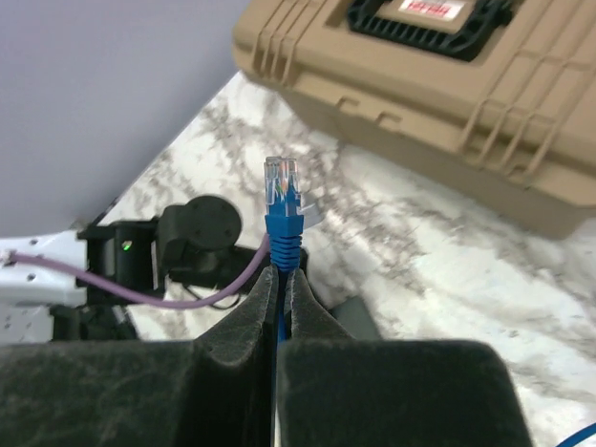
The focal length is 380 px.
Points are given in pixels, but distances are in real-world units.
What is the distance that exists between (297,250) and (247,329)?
0.175ft

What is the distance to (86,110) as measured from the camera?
2.180 feet

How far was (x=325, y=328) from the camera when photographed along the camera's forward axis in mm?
85

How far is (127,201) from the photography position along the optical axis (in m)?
0.758

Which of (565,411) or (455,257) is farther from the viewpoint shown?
(455,257)

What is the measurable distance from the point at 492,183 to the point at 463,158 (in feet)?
0.314

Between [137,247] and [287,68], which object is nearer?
[137,247]

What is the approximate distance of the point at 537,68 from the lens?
27.3 cm

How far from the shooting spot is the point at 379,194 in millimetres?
535

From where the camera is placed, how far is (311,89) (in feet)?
1.308

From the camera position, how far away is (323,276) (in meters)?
0.529

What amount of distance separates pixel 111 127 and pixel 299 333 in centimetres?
75.0

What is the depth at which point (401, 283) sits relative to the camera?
48.2cm

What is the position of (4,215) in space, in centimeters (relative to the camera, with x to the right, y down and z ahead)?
(-54.5, -1.5, 69.4)

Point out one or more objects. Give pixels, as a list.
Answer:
- clear-tipped blue plug (283, 196)

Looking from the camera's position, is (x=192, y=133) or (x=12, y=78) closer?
(x=12, y=78)

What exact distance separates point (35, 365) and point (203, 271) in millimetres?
346

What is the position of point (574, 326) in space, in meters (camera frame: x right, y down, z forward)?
(0.297, 0.110, 0.393)
